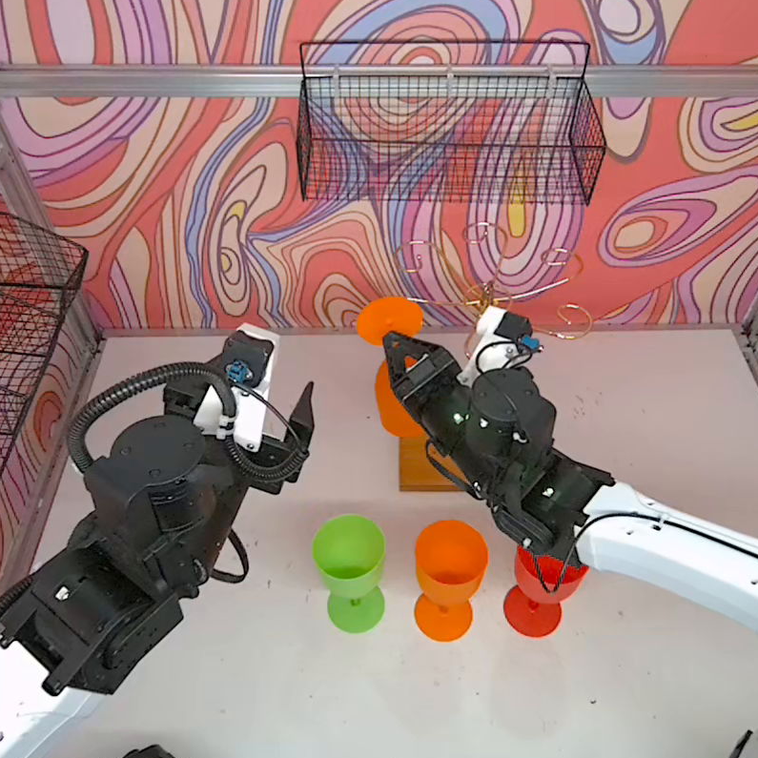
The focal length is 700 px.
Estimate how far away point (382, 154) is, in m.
1.048
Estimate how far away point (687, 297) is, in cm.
125.3
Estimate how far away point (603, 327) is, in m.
1.279
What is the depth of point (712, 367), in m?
1.226
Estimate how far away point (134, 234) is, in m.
1.125
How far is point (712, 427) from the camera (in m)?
1.110
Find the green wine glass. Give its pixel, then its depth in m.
(352, 551), 0.838 m
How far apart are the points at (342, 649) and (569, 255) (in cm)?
73.5
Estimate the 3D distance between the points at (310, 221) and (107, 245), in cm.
33.6
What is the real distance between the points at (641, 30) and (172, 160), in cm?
67.6
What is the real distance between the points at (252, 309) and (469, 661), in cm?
70.2
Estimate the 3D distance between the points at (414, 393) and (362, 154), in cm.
53.4
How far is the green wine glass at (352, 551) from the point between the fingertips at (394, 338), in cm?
26.8
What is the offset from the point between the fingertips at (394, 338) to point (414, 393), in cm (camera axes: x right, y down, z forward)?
1.9, 5.9, -9.1
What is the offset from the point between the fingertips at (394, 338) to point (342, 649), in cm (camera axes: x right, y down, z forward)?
-6.5, 38.1, 13.5
